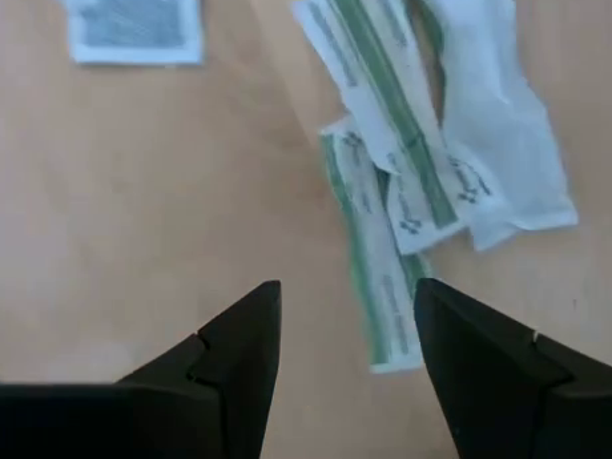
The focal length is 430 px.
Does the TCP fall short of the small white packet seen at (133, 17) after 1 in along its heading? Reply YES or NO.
YES
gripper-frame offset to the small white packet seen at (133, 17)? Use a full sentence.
Move the gripper 6.6 cm left, 7.0 cm up and 5.8 cm forward.
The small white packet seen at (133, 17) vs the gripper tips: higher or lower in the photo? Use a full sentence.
The small white packet seen at (133, 17) is higher in the photo.
